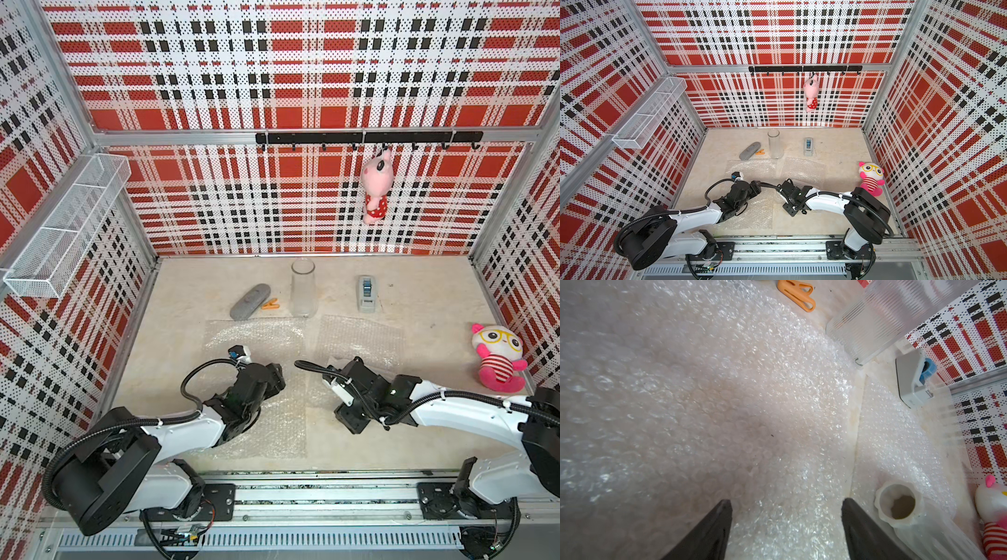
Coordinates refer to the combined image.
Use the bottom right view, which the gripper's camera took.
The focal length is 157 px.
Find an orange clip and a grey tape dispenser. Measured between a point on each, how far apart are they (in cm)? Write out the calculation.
Orange clip: at (798, 295), depth ≈ 21.5 cm
Grey tape dispenser: at (912, 377), depth ≈ 32.8 cm
Gap across the image ≈ 26.3 cm
Depth gap = 32.8 - 21.5 = 11.3 cm
Total distance = √(gap across the image² + depth gap²) = √(26.3² + 11.3²) = 28.6 cm
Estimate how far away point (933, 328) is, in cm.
49.1
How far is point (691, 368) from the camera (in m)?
0.126
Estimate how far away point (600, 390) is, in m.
0.094
